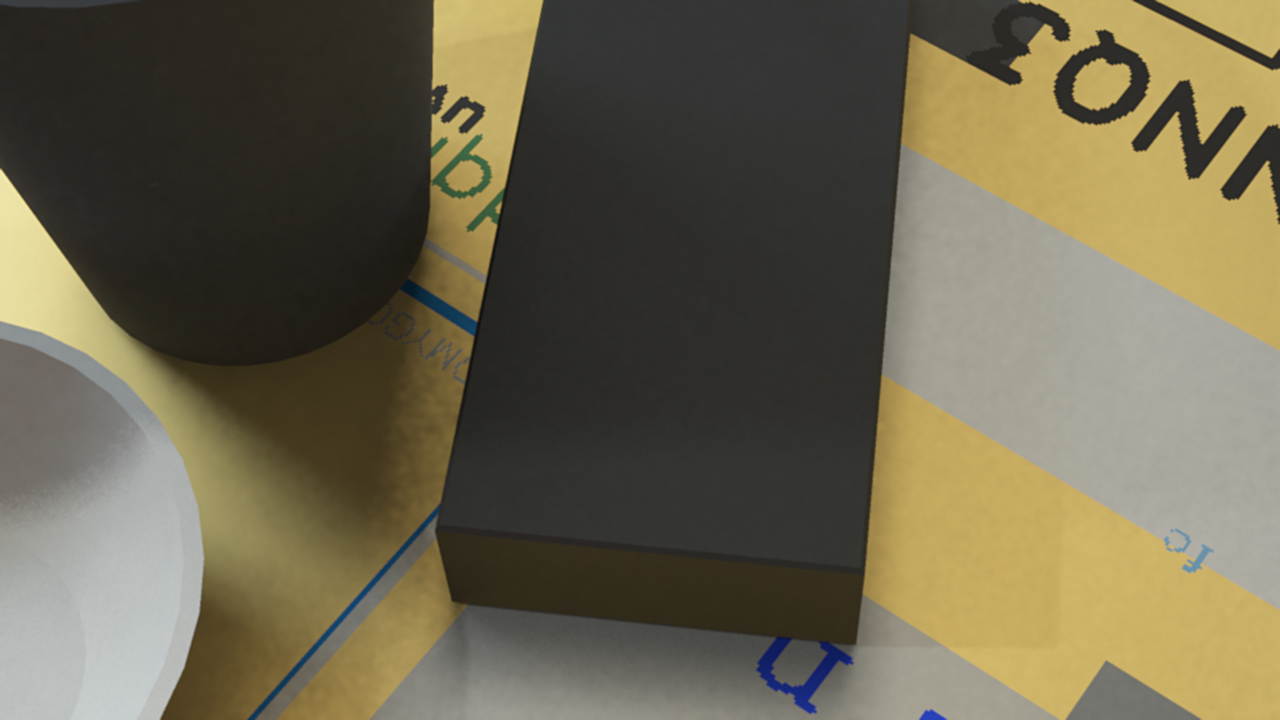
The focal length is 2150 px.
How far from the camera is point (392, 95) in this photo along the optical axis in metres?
0.331

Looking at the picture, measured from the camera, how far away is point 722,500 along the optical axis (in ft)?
1.074

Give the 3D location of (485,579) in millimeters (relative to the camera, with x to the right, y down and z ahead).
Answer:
(-24, 35, 339)

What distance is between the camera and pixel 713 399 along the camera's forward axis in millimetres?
337

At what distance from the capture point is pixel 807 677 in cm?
34.0

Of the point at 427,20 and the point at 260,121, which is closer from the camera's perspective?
the point at 260,121

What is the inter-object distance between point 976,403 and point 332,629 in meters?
0.114

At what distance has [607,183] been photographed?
0.360 metres

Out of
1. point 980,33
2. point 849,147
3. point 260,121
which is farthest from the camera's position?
point 980,33

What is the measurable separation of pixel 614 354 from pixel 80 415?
8.6 cm

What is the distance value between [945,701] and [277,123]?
0.136 metres

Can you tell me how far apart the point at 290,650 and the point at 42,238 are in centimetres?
9.8

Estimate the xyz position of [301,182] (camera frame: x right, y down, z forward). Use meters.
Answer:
(-0.052, -0.027, 0.327)

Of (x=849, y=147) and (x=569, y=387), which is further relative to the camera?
(x=849, y=147)

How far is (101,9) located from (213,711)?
119 millimetres

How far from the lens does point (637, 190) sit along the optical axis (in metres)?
0.359

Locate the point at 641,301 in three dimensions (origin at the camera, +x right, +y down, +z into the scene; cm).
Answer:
(0.0, -0.9, 34.7)

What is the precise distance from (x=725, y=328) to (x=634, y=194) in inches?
1.21

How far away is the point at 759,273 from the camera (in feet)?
1.146

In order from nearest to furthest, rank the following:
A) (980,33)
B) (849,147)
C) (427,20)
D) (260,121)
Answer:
1. (260,121)
2. (427,20)
3. (849,147)
4. (980,33)

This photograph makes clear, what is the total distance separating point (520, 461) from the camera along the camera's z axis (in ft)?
1.090

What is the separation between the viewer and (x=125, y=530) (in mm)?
341
